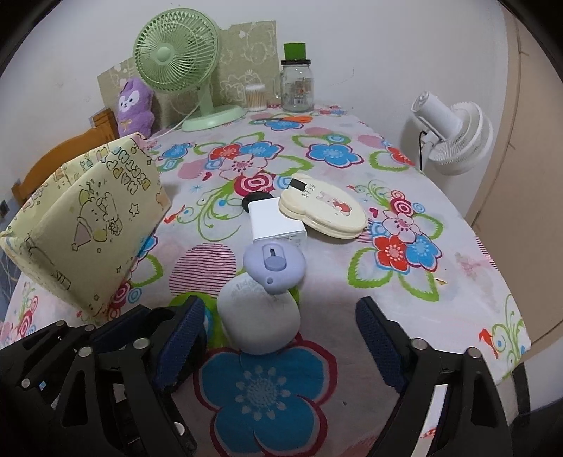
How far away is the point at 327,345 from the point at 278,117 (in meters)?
0.475

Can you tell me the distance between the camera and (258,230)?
15.5cm

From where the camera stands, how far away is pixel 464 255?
5.85 inches

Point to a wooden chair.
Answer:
(70,151)

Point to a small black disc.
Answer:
(256,197)

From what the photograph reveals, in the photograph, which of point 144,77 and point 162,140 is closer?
point 144,77

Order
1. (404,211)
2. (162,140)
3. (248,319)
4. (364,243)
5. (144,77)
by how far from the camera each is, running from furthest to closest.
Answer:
(162,140) > (144,77) > (404,211) > (364,243) > (248,319)

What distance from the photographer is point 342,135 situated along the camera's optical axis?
0.340m

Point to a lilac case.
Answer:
(274, 264)

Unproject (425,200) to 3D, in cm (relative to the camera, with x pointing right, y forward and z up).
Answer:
(16.8, 20.5, 4.6)

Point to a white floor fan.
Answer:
(454,134)

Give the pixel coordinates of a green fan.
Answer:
(183, 63)

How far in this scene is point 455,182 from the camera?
79.8cm

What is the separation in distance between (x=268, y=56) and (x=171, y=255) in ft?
2.004

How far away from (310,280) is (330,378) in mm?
70

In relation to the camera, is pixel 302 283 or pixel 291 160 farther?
pixel 291 160

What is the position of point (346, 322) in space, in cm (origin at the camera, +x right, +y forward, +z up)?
(4.3, 12.7, -5.2)

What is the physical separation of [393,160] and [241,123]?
0.329m

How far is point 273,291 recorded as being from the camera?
12.0cm

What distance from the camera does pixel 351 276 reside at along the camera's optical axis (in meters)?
0.150

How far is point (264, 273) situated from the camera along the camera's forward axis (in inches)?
4.79

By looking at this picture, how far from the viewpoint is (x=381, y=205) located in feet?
0.664

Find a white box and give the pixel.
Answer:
(276, 221)
